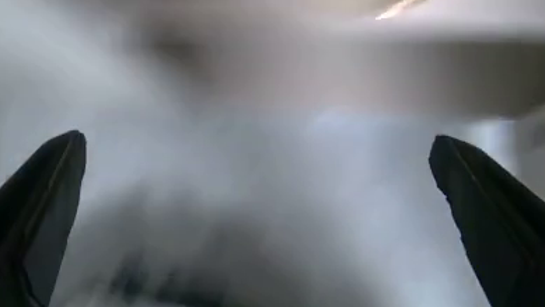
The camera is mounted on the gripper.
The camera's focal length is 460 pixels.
### Tell me the distance between the camera and the surface at [231, 0]. I need it in centimeters. Number only.
35

### I need to know which of the surface at [119, 118] and the surface at [299, 32] is farther from the camera.
surface at [119, 118]

### Report the depth value at the surface at [185, 118]. I need it in centimeters. Number only.
75

### distance the surface at [299, 32] and the surface at [185, 118]
I need it in centimeters. Number only.
45

### distance from camera to the surface at [345, 139]? I need it in centimeters. Number only.
72

